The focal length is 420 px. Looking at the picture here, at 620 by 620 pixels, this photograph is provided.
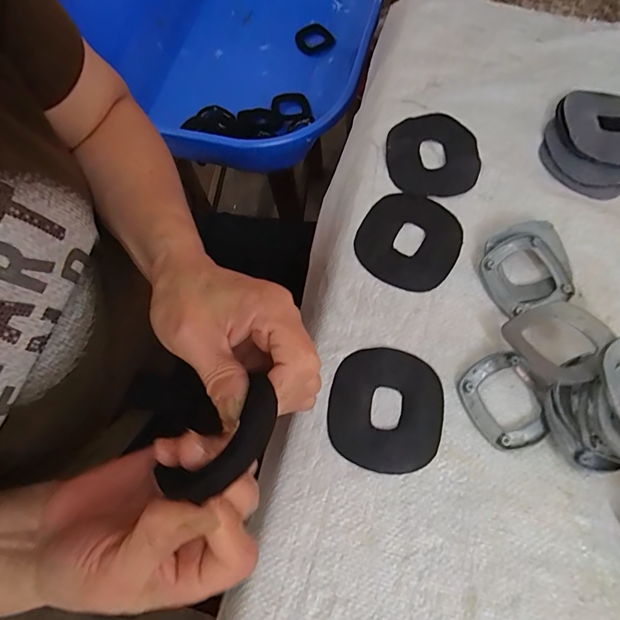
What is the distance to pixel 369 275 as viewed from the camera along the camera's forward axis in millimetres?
319

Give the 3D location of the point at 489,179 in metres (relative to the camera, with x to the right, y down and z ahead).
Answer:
(0.149, -0.109, 0.345)

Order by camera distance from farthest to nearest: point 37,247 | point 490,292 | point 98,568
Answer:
point 490,292
point 37,247
point 98,568

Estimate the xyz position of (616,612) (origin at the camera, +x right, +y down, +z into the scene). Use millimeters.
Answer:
(182, 180, 247)

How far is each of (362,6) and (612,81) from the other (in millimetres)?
501

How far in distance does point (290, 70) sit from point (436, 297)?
0.590m

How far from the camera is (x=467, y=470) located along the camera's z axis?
27.4 centimetres

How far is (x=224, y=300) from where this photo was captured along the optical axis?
0.210 m

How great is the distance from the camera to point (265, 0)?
0.797 m

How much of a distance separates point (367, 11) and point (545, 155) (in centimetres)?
53.6

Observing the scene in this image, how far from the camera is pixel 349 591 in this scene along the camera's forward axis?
0.251 meters

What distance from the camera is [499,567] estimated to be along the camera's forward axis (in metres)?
0.255

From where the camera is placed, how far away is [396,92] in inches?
14.94

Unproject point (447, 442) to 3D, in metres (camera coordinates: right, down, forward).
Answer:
(0.093, 0.089, 0.280)

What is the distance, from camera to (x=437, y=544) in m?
0.260

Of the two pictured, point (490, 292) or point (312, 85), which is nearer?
point (490, 292)

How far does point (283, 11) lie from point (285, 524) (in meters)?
0.881

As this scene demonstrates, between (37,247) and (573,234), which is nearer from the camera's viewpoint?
(37,247)

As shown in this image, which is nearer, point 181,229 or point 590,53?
point 181,229

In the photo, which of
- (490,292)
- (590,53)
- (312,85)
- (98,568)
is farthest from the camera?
(312,85)

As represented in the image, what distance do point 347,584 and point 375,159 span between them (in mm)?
314

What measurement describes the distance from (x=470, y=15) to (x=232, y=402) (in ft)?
1.445

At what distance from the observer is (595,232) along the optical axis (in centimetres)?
32.9
